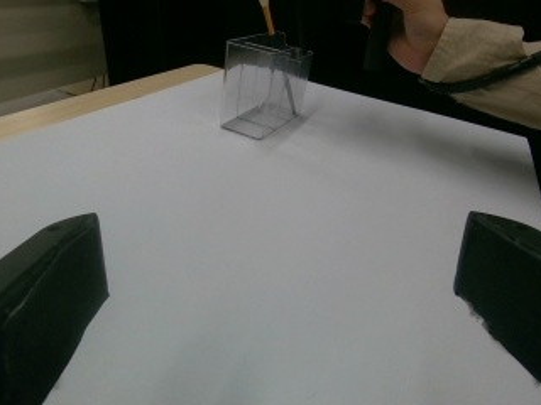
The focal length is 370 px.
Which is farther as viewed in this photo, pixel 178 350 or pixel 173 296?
pixel 173 296

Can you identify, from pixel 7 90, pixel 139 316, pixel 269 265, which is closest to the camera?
pixel 139 316

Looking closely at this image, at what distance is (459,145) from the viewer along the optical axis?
0.517 meters

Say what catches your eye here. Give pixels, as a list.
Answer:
- clear plastic divided organiser box [264,83]

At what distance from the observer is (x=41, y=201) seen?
11.04 inches

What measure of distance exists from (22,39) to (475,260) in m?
1.779

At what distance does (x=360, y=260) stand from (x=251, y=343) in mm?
117

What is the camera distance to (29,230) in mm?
251

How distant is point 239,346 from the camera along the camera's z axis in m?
0.205

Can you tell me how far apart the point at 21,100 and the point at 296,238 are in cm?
165.4

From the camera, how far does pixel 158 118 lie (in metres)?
0.446

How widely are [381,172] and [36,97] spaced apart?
1.649m

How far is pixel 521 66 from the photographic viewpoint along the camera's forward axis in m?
0.406

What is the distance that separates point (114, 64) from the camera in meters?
1.327

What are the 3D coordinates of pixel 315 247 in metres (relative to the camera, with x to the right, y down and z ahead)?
(0.034, 0.035, 0.290)

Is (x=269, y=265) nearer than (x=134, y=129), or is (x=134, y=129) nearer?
(x=269, y=265)

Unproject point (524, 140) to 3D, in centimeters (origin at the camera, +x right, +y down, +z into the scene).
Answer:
(38.2, -9.3, 57.9)

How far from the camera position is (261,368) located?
0.197 m
